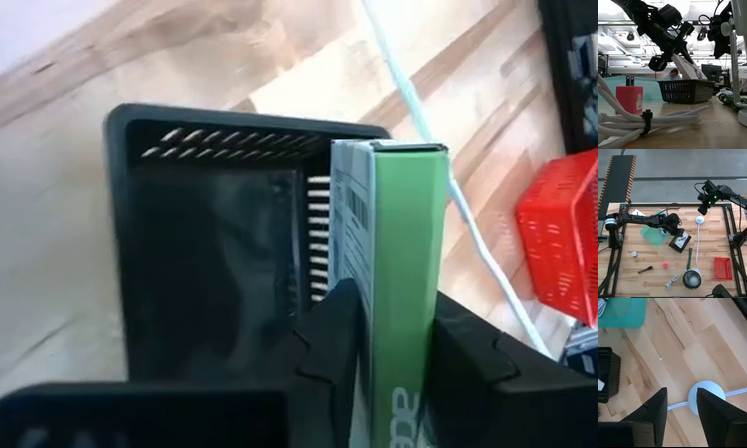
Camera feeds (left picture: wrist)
the flat box near (396, 269) z-depth (cm)	7.2
hand-cam up/down offset from the tool axis to the flat box near (396, 269) (cm)	up by 2.4
